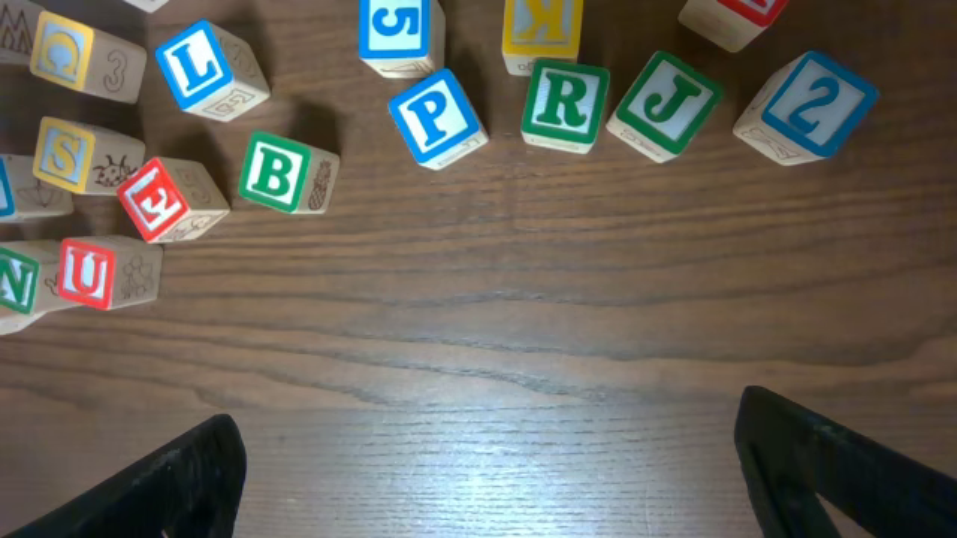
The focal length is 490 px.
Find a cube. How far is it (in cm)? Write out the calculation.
Location: (812, 103)
Endpoints: (768, 83), (844, 141)
Span in pixels = √((844 − 768)² + (141 − 83)²) = 96 px
Actual span ≈ 3.4 cm
Depth = focal length × actual span / span in pixels = 490 × 3.4 / 96 = 17.4 cm
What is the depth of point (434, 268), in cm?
23.6
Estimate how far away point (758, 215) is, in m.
0.211
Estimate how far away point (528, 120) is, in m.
0.193
